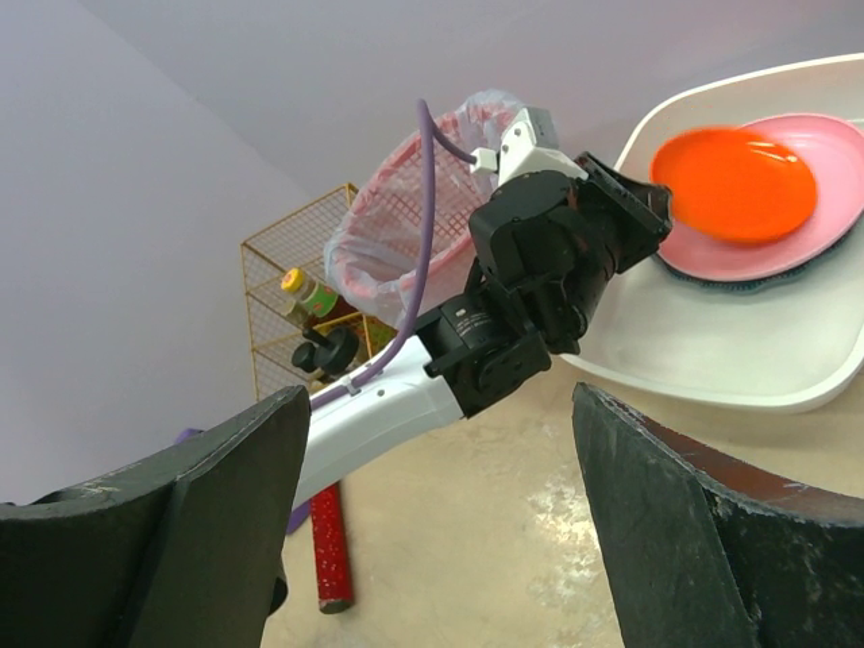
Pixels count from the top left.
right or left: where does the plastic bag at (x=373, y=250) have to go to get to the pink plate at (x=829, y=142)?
Right.
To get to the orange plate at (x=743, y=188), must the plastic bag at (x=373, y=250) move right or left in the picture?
Right.
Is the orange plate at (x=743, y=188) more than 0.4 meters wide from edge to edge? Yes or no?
No.
